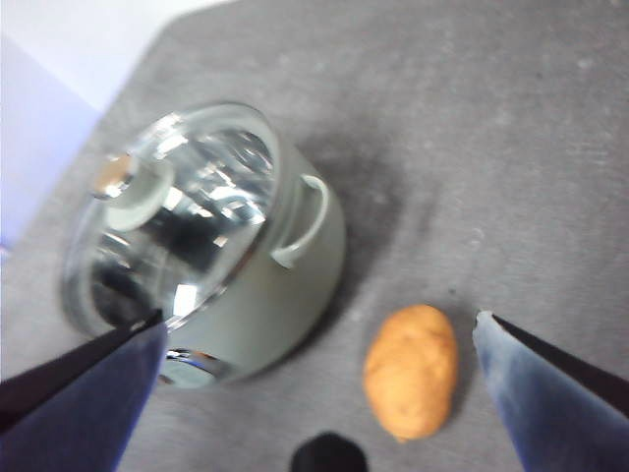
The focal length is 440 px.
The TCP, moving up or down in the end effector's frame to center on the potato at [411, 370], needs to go 12.6 cm down.
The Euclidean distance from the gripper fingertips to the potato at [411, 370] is 19.6 cm.
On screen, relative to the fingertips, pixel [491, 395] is lower.
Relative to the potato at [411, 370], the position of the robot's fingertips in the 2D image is higher.
